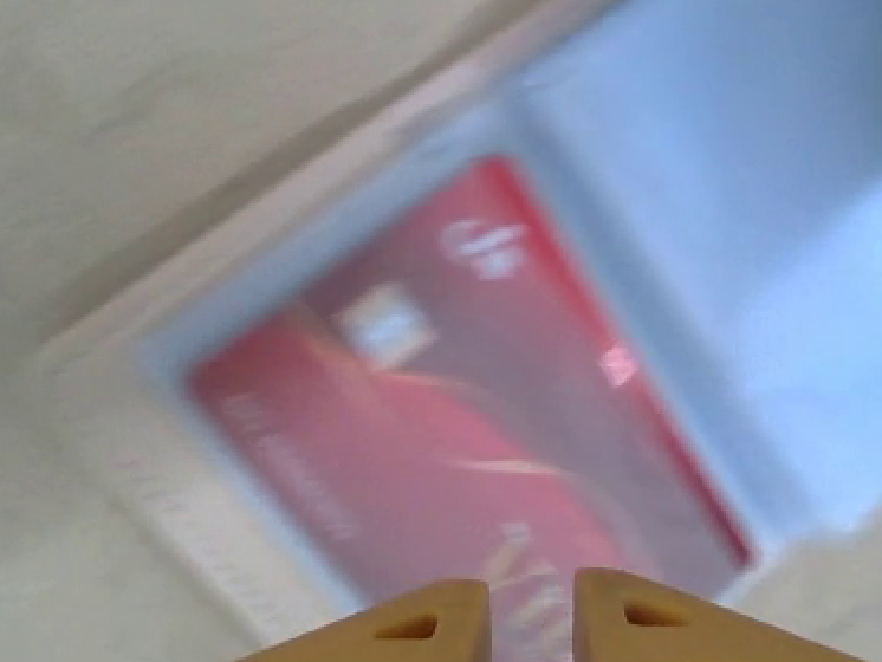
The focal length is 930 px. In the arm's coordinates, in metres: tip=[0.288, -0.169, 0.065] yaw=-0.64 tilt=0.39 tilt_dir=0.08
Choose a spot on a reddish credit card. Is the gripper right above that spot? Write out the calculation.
Reddish credit card: pixel (445, 412)
Spot straight below the gripper: (436, 451)
Offset right in the image: about 0.002 m
Offset up in the image: about 0.005 m
Image right, in the arm's axes = (cos(yaw), sin(yaw)) = (cos(-0.64), sin(-0.64)) = (0.802, -0.597)
Image up, in the arm's axes = (-sin(yaw), cos(yaw)) = (0.597, 0.802)
Move = offset right * image right + offset up * image up = 0.002 * (0.802, -0.597) + 0.005 * (0.597, 0.802) = (0.005, 0.003) m
Target = tip + move = (0.288, -0.169) + (0.005, 0.003) = (0.293, -0.166) m
Length of the move = sqrt(0.005^2 + 0.003^2) = 0.006 m
Lined up (within 0.02 m)? 0.006 < 0.02, so yes
